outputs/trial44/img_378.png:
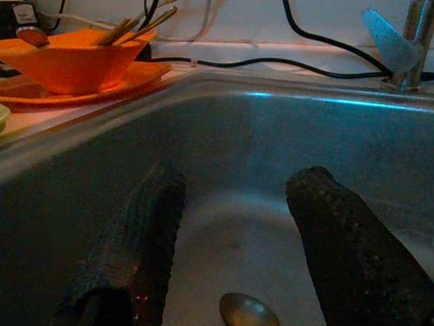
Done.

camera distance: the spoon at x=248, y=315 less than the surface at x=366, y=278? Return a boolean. False
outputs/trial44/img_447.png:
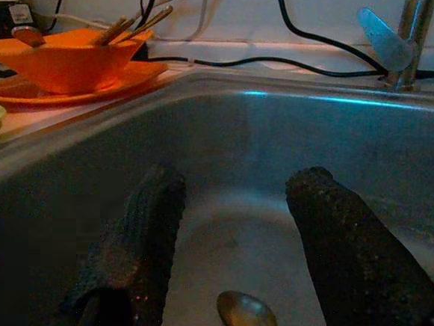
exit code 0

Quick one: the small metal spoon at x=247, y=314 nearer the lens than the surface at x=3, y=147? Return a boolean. False
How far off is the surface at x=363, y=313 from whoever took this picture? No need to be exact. 6 cm.
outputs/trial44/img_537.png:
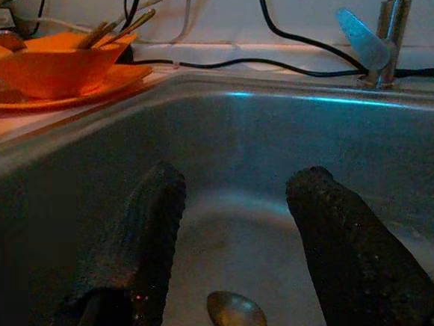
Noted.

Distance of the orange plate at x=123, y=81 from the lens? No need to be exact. 37 cm.
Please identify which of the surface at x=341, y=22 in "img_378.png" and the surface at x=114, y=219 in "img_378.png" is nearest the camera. The surface at x=114, y=219 in "img_378.png".
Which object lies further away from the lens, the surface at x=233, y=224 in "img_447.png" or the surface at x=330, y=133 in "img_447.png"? The surface at x=233, y=224 in "img_447.png".
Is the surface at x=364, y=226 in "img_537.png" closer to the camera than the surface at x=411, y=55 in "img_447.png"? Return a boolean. True
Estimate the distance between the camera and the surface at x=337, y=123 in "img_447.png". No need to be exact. 33 cm.
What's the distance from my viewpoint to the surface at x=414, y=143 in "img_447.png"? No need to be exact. 30 cm.
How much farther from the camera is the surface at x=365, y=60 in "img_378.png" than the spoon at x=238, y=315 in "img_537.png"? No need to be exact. 6 cm.
